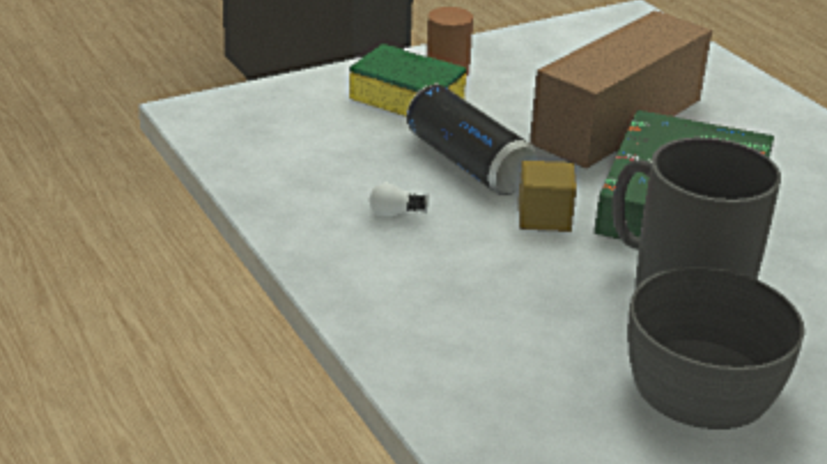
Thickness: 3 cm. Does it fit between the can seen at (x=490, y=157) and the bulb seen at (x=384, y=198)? yes
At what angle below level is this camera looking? ~33°
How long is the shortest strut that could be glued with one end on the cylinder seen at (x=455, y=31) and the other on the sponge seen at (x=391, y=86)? ~2 cm
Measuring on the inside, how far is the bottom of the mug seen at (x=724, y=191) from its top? ~12 cm
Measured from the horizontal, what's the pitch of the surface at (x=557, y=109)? ~90°
